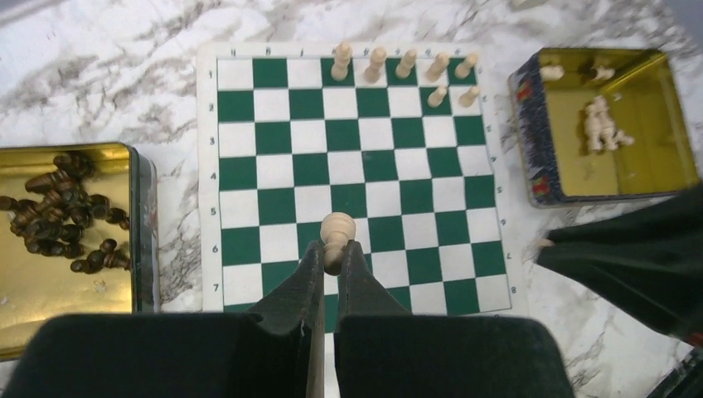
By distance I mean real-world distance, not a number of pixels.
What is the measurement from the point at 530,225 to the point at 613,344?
16.0 cm

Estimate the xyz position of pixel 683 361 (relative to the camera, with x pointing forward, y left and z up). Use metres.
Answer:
(0.408, -0.377, -0.182)

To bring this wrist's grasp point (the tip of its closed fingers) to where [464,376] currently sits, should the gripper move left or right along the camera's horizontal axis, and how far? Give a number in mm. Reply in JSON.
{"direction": "right", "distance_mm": 17}

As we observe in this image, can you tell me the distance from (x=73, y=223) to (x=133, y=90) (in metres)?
0.144

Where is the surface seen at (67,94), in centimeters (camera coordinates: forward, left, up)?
(35.7, 28.9, 11.0)

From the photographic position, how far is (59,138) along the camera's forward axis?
0.348 m

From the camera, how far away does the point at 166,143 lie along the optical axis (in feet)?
1.191

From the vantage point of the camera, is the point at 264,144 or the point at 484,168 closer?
the point at 264,144

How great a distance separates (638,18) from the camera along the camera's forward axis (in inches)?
19.13

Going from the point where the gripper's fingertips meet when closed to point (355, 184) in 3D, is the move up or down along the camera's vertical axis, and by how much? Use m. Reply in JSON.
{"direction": "up", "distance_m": 0.039}

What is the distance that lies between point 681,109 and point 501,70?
20.0 cm

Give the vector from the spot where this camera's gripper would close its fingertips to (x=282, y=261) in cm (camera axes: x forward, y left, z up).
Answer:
(20.9, 6.5, -3.9)

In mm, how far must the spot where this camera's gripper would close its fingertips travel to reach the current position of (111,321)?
117

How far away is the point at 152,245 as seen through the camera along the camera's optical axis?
0.331 m

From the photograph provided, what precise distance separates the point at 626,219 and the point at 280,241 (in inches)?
11.05

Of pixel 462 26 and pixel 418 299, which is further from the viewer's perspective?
pixel 462 26

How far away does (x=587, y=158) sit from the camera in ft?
1.418

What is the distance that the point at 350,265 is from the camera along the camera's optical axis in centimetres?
11.1

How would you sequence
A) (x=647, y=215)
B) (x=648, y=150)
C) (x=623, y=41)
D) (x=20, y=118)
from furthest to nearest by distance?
(x=623, y=41)
(x=648, y=150)
(x=20, y=118)
(x=647, y=215)

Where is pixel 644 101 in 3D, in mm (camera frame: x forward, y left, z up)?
(439, -358, 126)

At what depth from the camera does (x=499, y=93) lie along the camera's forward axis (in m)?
0.431

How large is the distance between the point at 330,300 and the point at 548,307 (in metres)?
0.390

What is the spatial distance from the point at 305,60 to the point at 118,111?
0.201 meters

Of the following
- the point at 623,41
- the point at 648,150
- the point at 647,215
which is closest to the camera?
the point at 647,215

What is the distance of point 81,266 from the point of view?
30.6cm

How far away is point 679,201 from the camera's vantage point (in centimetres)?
18.3

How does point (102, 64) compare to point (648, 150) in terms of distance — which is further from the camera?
point (648, 150)
